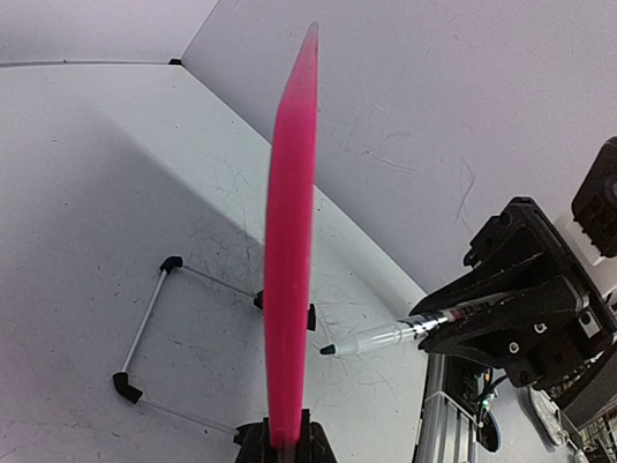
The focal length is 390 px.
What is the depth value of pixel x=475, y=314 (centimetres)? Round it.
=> Pixel x=475, y=314 sits about 16 centimetres away.
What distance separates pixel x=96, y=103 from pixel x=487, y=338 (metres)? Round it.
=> About 0.53 metres apart.
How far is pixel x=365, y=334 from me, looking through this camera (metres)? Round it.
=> Roughly 0.15 metres from the viewpoint.
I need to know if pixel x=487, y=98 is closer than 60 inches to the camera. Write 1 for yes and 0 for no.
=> 1
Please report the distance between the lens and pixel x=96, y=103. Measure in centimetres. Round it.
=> Maybe 47 centimetres.
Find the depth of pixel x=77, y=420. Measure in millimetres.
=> 208 millimetres, roughly.
